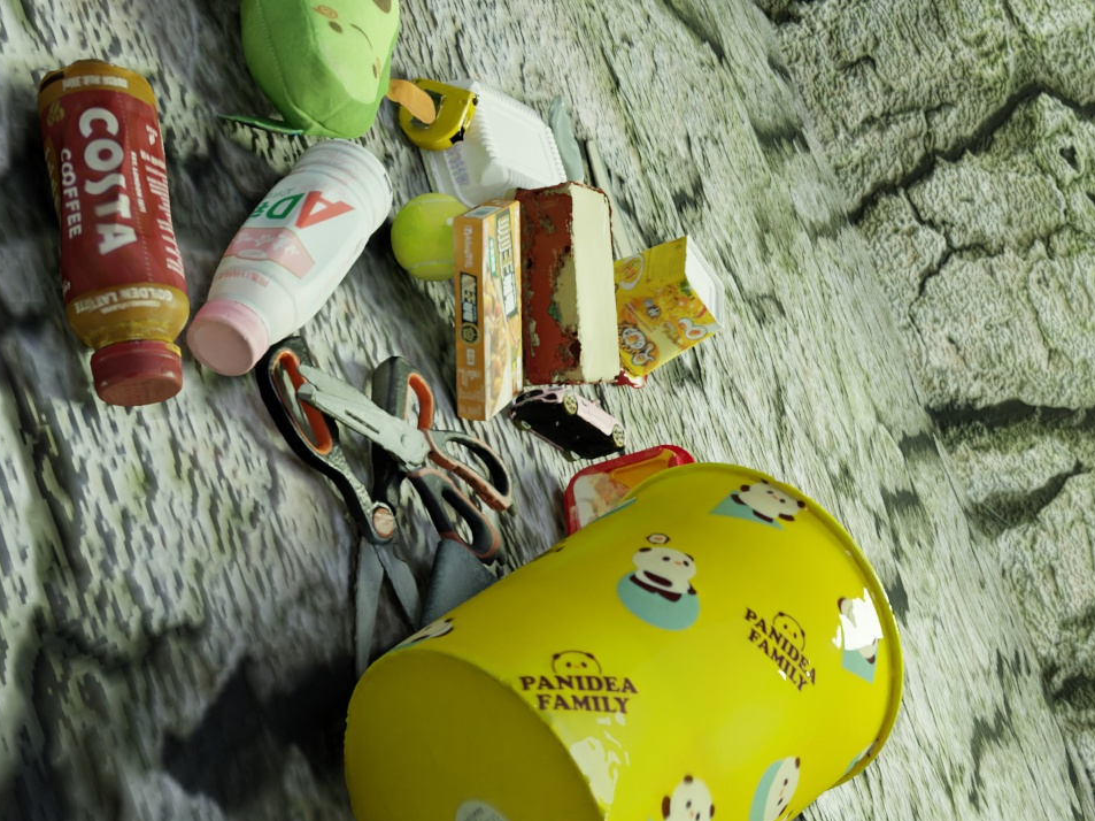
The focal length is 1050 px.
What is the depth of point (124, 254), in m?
0.51
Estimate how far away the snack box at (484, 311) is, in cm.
78.8
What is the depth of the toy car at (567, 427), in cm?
87.9
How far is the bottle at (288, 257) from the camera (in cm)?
64.1
